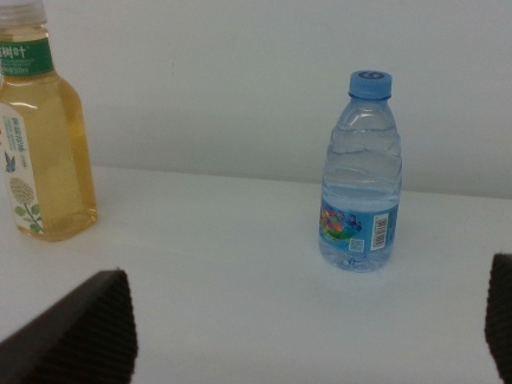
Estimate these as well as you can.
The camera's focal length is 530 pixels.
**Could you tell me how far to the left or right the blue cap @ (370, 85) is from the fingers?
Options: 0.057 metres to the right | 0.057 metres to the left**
0.057 metres to the right

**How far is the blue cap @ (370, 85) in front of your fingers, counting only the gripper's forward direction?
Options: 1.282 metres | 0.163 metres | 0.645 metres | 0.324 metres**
0.324 metres

